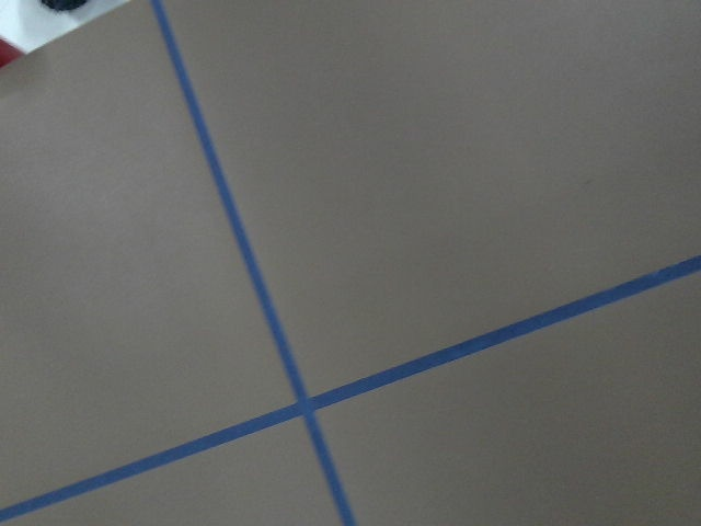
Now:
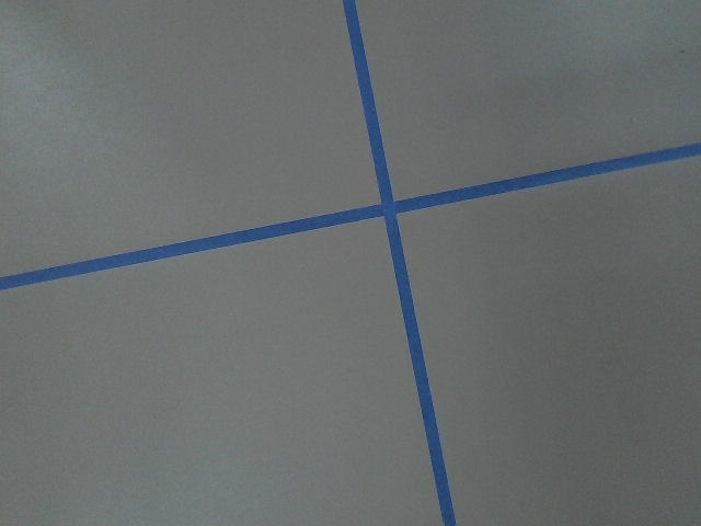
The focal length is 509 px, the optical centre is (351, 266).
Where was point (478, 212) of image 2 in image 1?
[397, 397]
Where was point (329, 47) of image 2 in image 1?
[224, 253]
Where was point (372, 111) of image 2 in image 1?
[274, 308]
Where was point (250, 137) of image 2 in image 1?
[164, 354]
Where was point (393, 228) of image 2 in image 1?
[312, 427]
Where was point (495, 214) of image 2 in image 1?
[416, 396]
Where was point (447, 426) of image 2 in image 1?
out of view
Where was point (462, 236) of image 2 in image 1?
[385, 426]
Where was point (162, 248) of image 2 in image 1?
[98, 477]
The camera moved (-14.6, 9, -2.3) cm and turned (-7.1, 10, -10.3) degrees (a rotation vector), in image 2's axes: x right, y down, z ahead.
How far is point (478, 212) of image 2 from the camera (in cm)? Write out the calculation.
Same point in image 1: (397, 397)
Lens distortion: small
Corrected for the turn = (397, 397) rotated by (7.1, -10, 10.3) degrees = (290, 330)
Shift in x = 290 - 478 = -188 px
Pixels from centre = 290 - 351 = -61 px
Depth = (focal length * move right - pixels from centre * move ahead) / shift = (509 * (-14.6) - (-61) * (-2.3)) / (-188) = (-7431.4 - 140.3) / (-188) = -7571.7 / (-188) = 40.3 cm
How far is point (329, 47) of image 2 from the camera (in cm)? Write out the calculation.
Same point in image 1: (224, 253)
Lens distortion: small
Corrected for the turn = (224, 253) rotated by (7.1, -10, 10.3) degrees = (133, 154)
Shift in x = 133 - 329 = -196 px
Pixels from centre = 133 - 351 = -218 px
Depth = (focal length * move right - pixels from centre * move ahead) / shift = (509 * (-14.6) - (-218) * (-2.3)) / (-196) = (-7431.4 - 501.4) / (-196) = -7932.8 / (-196) = 40.5 cm
